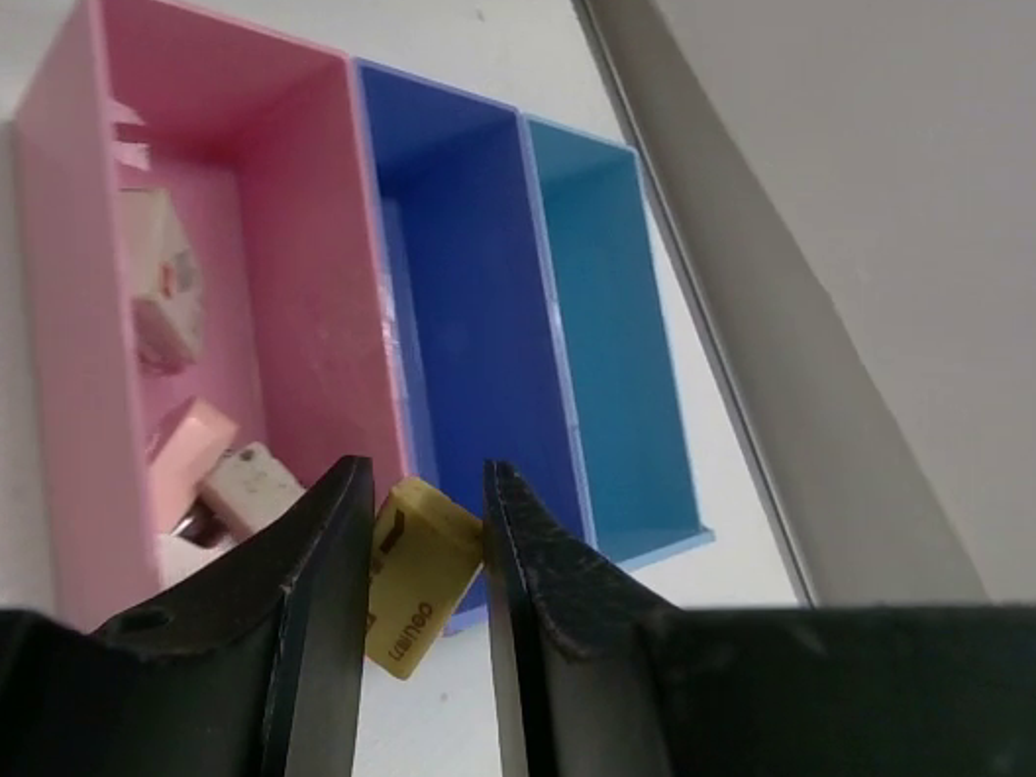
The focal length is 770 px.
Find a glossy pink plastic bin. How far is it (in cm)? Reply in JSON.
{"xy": [248, 112], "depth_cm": 23.6}
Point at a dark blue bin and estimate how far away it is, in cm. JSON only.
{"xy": [487, 393], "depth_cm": 28.6}
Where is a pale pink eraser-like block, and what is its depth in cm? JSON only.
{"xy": [197, 438], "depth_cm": 21.7}
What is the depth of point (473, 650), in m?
0.310
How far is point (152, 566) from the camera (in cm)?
16.0
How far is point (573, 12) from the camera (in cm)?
45.1
